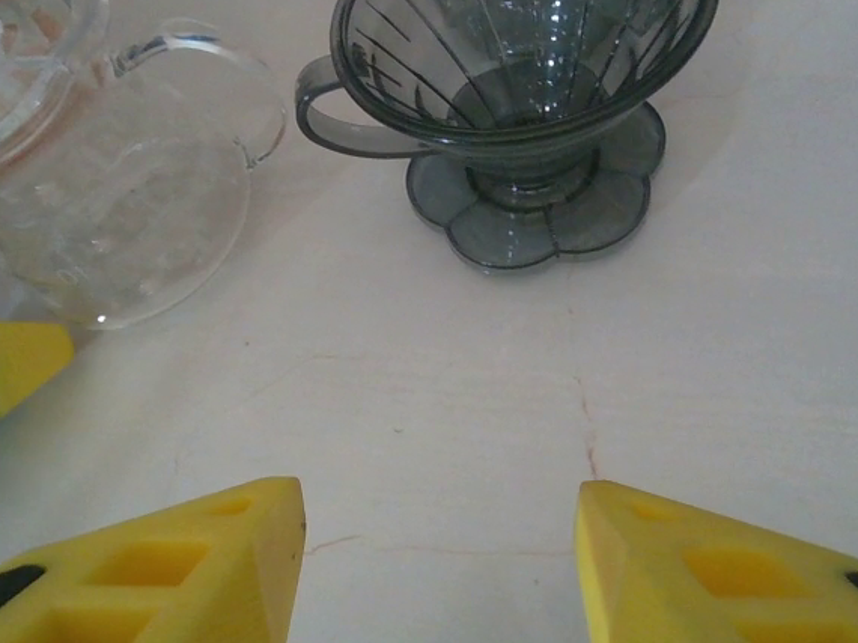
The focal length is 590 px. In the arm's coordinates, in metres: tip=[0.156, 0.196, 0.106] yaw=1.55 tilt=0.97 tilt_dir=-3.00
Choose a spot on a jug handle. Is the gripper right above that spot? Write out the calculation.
Jug handle: pixel (188, 35)
Where the gripper would land: (511, 557)
Gap right in the picture ~ -0.164 m
Gap up in the picture ~ 0.268 m
Picture right, in the arm's axes = (cos(yaw), sin(yaw)) = (cos(1.55), sin(1.55)) = (0.021, 1.000)
Picture up, in the arm's axes = (-sin(yaw), cos(yaw)) = (-1.000, 0.021)
Move = gap right * picture right + gap up * picture up = -0.164 * (0.021, 1.000) + 0.268 * (-1.000, 0.021) = (-0.271, -0.158) m
Goal = tip + move = (0.156, 0.196) + (-0.271, -0.158) = (-0.115, 0.038) m
Length of the move = sqrt((-0.271)**2 + (-0.158)**2) = 0.314 m
Lined up (within 0.02 m)? 0.314 >= 0.02, so no
